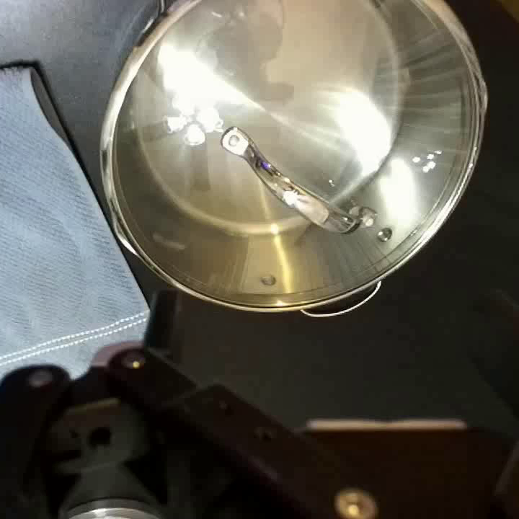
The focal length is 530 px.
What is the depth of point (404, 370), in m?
0.66
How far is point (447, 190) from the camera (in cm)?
38.2
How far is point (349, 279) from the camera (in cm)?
42.8
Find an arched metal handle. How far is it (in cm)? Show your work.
Position in the image: (293, 192)
Opposite edges: (220, 142), (359, 227)
Apparent size = sqrt((359 - 220)^2 + (227 - 142)^2) = 163 px
True size ≈ 9.9 cm
Distance from the camera = focal length * true size / apparent size = 530 * 9.9 / 163 = 32.2 cm
